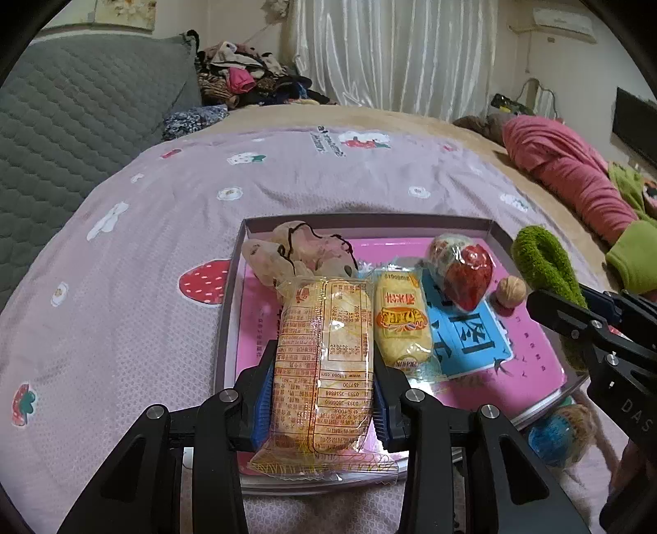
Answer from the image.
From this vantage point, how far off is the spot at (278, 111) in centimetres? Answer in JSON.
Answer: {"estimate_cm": 95.0}
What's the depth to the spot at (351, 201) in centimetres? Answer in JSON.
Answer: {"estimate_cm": 30.7}
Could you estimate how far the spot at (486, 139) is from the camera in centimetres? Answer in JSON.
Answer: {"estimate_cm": 100.3}
